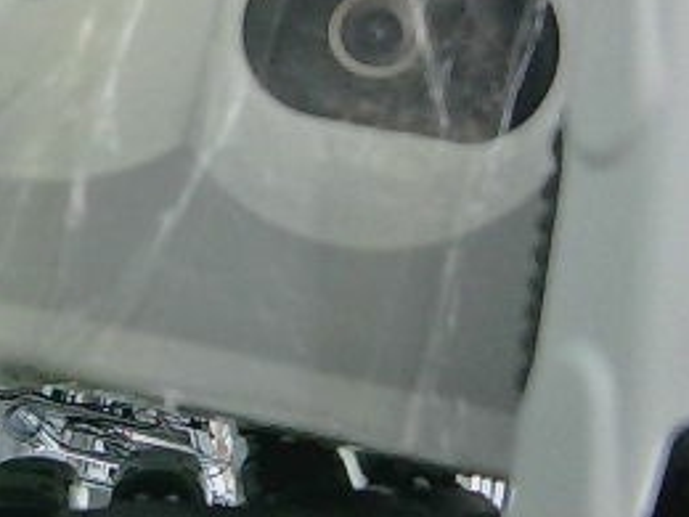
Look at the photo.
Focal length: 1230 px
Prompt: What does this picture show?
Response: It shows a close, blurry view of pale grey and whitish surfaces with light streaks, a dark rounded area holding a pale ring at the top, and a dark, cluttered strip along the bottom.

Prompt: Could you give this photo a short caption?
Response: A blurry close-up of a pale, streaked surface with a dark rounded opening.

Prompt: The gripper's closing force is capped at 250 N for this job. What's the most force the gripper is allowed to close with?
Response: The gripper's closing force is capped at 250 N.

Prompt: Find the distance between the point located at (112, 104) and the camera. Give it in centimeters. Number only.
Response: 12.7

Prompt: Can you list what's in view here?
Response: pale streaked panel, dark rounded opening, pale ring, whitish upright part, shiny clutter

